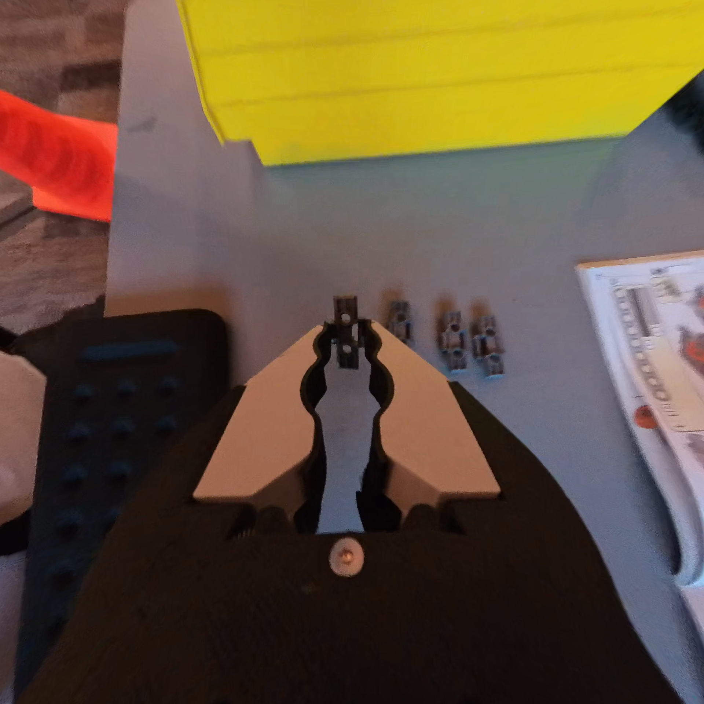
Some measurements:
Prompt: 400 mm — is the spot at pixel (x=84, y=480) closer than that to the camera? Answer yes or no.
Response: yes

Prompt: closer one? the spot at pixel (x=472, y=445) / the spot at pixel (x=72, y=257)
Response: spot at pixel (x=472, y=445)

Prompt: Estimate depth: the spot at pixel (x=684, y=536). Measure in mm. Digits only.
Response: 149

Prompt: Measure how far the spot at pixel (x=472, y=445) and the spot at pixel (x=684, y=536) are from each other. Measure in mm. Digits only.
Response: 171

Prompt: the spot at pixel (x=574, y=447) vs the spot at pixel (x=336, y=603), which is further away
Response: spot at pixel (x=574, y=447)

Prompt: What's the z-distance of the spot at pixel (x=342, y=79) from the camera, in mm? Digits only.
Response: 154

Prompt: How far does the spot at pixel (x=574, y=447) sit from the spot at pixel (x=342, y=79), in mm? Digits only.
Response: 239

